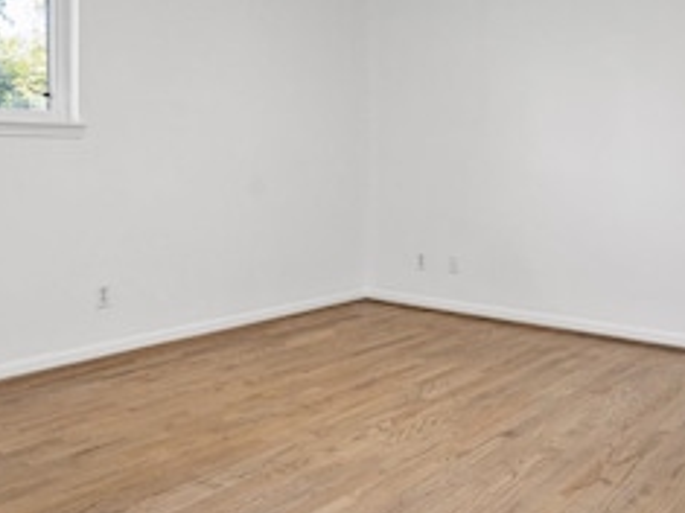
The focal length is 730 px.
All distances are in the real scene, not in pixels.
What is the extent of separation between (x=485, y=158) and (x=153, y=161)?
2.16 metres

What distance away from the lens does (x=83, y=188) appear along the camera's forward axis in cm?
383

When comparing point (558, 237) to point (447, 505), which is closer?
point (447, 505)

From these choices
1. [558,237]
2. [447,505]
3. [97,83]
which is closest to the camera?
[447,505]

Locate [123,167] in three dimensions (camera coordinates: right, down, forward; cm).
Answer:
(-117, -51, 399)

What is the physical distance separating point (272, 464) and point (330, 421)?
1.47 ft

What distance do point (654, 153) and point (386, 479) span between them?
2.64 m

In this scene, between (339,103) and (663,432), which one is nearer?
(663,432)

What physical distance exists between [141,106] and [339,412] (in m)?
2.06

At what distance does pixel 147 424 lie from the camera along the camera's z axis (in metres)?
3.03

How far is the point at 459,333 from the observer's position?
4506 mm

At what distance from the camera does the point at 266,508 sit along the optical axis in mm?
2312

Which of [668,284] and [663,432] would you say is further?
[668,284]

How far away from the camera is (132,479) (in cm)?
254

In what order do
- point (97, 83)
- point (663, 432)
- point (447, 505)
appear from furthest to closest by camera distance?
point (97, 83), point (663, 432), point (447, 505)

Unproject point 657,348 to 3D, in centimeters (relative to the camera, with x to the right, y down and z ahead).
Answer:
(178, 49, 410)

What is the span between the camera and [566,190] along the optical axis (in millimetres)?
4478

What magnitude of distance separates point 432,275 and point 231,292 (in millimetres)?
1465

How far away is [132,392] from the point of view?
3426 millimetres

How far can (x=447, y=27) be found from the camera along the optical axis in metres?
4.94

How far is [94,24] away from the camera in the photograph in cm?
377

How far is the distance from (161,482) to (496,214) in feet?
9.88

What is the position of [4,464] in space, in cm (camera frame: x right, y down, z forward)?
(-114, 69, 266)
